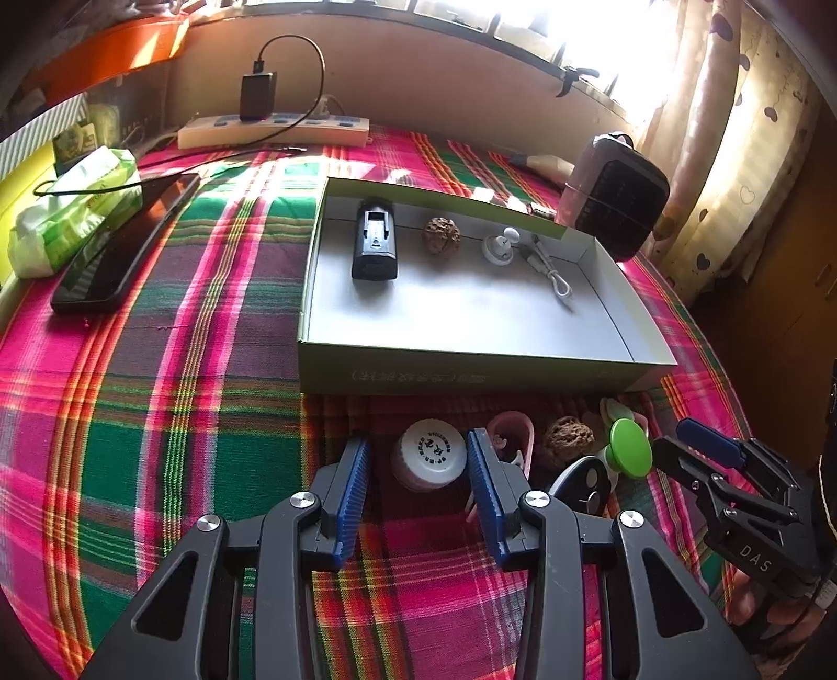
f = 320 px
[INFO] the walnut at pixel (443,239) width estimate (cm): 2.5
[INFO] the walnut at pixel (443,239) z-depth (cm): 20.1
